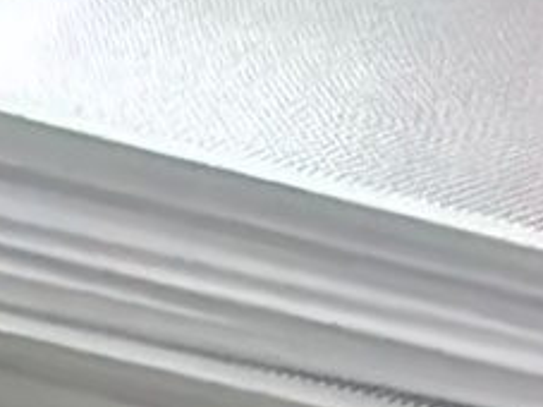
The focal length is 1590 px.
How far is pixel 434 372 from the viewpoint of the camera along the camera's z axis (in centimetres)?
52.6

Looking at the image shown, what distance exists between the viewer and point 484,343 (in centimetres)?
51.2

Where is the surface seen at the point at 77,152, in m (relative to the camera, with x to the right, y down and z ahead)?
(-0.063, -0.017, 0.517)

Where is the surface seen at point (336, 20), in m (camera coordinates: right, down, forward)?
(0.024, -0.069, 0.606)

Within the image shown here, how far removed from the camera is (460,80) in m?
0.574

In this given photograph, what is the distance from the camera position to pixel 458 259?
490 mm

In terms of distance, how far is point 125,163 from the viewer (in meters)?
0.513

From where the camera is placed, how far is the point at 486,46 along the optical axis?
59.6 centimetres

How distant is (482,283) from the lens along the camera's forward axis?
19.49 inches

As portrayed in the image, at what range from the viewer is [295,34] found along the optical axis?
60.1 cm

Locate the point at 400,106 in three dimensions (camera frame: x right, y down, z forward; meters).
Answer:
(0.045, -0.034, 0.555)

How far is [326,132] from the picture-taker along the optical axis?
0.542 meters
